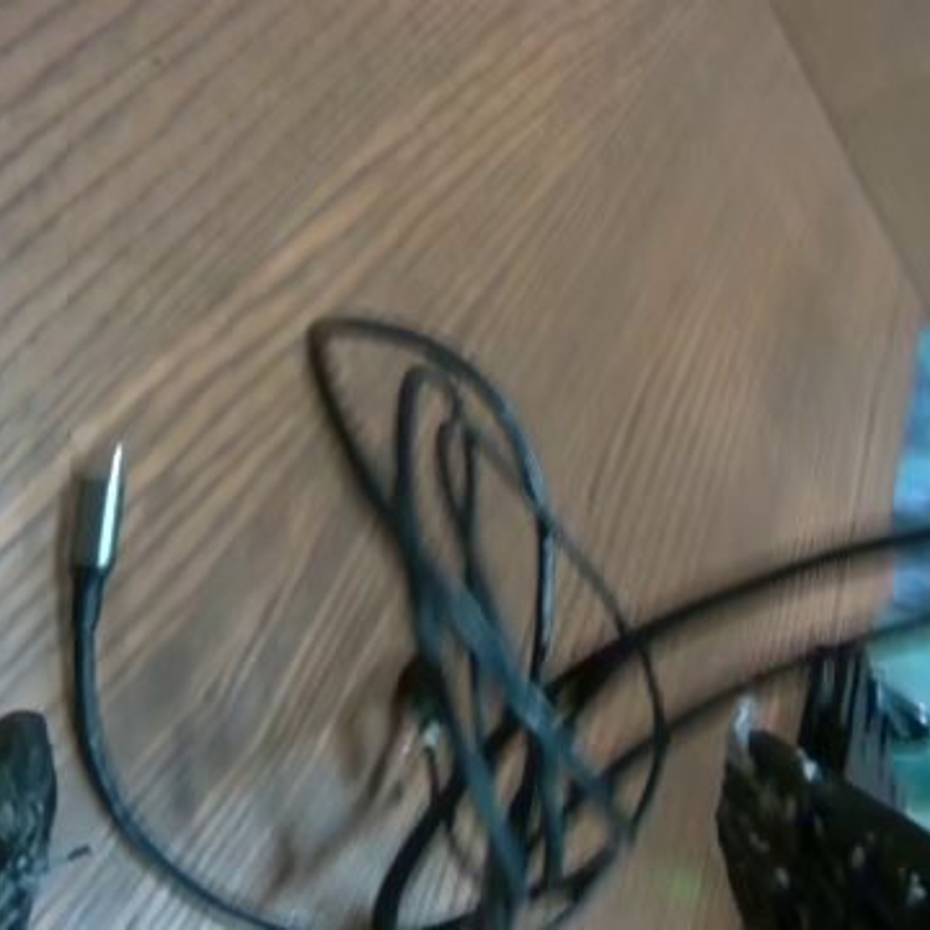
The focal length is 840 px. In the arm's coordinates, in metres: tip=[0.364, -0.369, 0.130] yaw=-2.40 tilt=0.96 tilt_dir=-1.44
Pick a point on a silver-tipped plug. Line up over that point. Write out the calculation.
Silver-tipped plug: at (102, 505)
Where the gripper would land: (18, 729)
Error right in the picture ≈ 0.014 m
Error up in the picture ≈ 0.057 m
Picture right, in the arm's axes = (cos(yaw), sin(yaw)) = (cos(-2.40), sin(-2.40)) = (-0.737, -0.675)
Picture up, in the arm's axes = (-sin(yaw), cos(yaw)) = (0.675, -0.737)
Move = error right × picture right + error up × picture up = 0.014 × (-0.737, -0.675) + 0.057 × (0.675, -0.737) = (0.028, -0.051) m
Target = tip + move = (0.364, -0.369) + (0.028, -0.051) = (0.392, -0.420) m
Length of the move = √(0.028² + (-0.051)²) = 0.058 m
Lined up already (within 0.02 m)? 0.058 ≥ 0.02, so no
